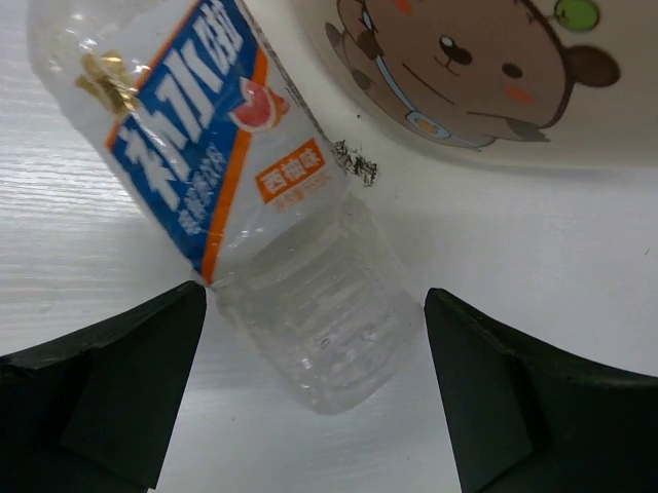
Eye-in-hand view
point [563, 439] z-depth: 0.062 m
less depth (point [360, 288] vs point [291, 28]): point [291, 28]
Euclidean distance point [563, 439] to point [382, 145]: 0.154 m
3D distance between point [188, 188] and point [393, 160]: 0.113 m
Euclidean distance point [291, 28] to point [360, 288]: 0.122 m
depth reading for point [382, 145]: 0.193 m
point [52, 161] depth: 0.156 m
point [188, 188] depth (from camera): 0.111 m
